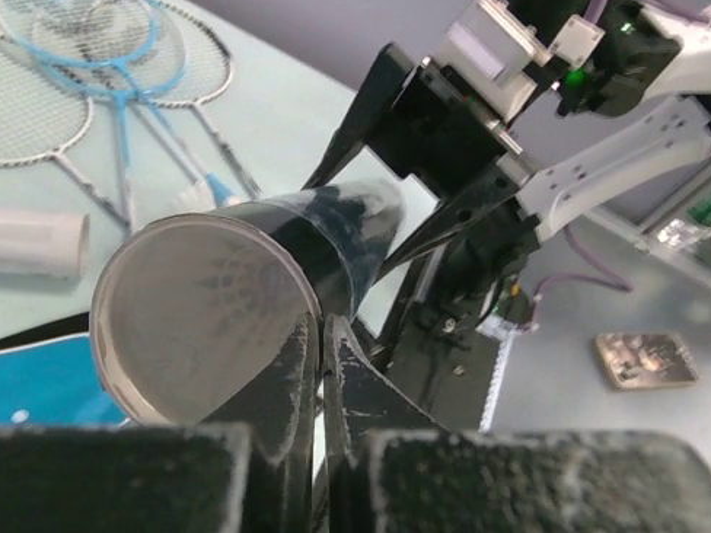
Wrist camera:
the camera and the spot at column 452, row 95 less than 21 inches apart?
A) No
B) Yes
B)
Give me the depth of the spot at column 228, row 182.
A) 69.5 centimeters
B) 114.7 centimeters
A)
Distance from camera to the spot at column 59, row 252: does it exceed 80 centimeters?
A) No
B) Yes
A)
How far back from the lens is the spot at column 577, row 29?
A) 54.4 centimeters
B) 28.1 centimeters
B)
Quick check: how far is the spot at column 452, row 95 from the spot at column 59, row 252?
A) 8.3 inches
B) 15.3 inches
B)
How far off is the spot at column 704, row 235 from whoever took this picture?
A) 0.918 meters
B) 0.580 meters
A)
